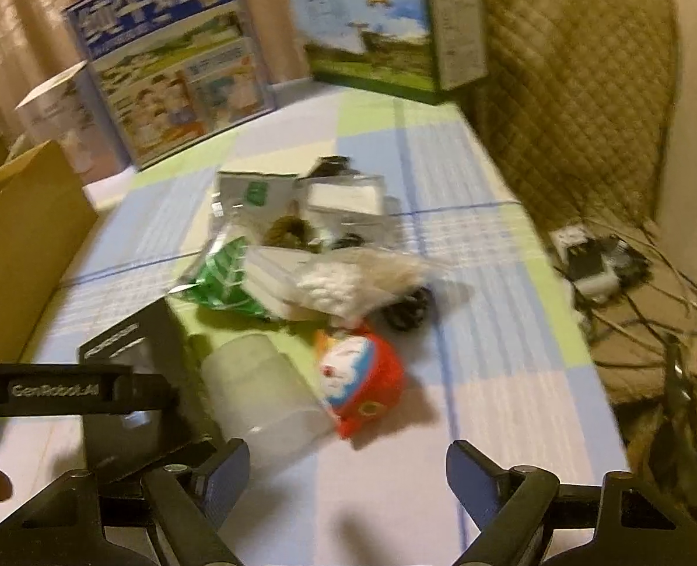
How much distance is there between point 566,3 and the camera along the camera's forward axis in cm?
53.5

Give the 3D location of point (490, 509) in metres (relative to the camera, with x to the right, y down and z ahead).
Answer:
(0.033, 0.051, 0.086)

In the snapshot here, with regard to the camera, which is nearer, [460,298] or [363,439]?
[363,439]

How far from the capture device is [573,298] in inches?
23.71

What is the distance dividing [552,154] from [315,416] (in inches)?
27.04

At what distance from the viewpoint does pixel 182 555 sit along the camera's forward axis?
5.5cm

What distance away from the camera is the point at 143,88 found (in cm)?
49.8

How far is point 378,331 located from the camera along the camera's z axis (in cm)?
27.7

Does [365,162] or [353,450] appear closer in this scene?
[353,450]

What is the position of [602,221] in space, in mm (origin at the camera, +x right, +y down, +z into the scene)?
(499, -136, 758)

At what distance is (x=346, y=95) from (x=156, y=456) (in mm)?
544

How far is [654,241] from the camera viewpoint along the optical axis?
70.7 centimetres

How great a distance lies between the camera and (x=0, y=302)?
1.056ft

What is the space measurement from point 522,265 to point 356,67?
0.42 m

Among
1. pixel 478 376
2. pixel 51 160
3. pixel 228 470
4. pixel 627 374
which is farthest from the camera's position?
pixel 627 374

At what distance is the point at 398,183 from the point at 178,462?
304 millimetres

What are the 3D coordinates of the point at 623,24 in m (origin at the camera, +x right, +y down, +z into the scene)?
(0.456, -0.461, 0.535)

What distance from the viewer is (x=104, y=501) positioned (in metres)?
0.07

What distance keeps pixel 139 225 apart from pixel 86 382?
1.135 feet

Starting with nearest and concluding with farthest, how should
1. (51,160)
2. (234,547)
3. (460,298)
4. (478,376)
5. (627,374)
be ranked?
(234,547) < (478,376) < (460,298) < (51,160) < (627,374)

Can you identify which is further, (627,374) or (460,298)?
(627,374)

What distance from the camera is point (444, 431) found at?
220 millimetres

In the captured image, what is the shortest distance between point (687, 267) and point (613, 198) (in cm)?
20.3
